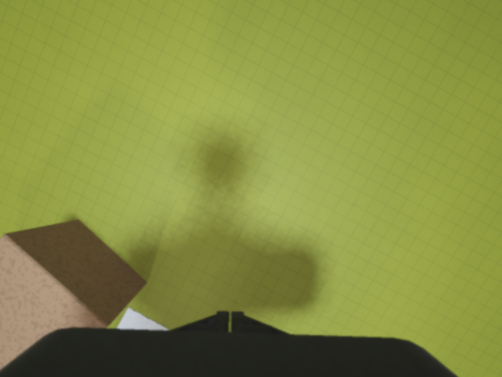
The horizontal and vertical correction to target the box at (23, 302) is 4 inches to the left and 1 inch up.
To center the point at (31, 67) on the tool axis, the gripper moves 5 inches to the left and 6 inches up.
